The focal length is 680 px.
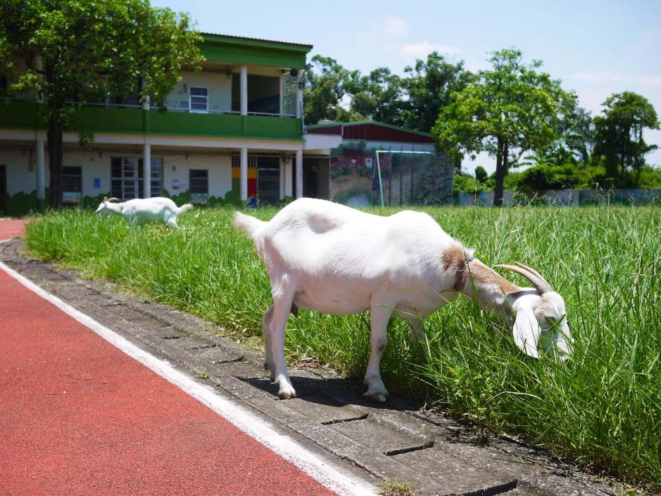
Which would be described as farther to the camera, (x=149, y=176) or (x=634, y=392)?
(x=149, y=176)

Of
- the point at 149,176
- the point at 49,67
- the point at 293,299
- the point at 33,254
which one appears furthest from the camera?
the point at 149,176

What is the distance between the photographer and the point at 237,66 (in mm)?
31094

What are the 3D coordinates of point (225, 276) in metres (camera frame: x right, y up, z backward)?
(-1.17, -0.32, -7.59)

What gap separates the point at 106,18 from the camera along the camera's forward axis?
2339 centimetres

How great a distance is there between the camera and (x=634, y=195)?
28.6 ft

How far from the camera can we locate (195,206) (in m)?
30.4

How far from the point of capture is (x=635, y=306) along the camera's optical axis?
3.78 metres

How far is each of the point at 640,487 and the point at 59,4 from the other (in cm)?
2442

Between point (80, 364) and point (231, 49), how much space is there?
26075 mm

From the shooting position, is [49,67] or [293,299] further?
[49,67]

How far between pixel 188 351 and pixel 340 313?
197 cm

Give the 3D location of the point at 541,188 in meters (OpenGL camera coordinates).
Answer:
(11.65, 3.27, -37.56)

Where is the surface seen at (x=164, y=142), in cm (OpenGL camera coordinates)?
(-713, 454, -2920)

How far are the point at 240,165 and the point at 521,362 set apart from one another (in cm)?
2788

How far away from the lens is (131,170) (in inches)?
1226

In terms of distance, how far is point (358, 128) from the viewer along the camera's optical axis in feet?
127

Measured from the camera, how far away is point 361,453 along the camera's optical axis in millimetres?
3699

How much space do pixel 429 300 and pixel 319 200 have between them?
123cm

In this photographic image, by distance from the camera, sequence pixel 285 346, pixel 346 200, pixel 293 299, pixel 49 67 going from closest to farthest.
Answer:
pixel 293 299
pixel 285 346
pixel 49 67
pixel 346 200

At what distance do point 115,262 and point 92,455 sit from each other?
6.76 m

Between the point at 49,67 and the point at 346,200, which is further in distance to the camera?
the point at 346,200

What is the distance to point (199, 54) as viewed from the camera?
1052 inches
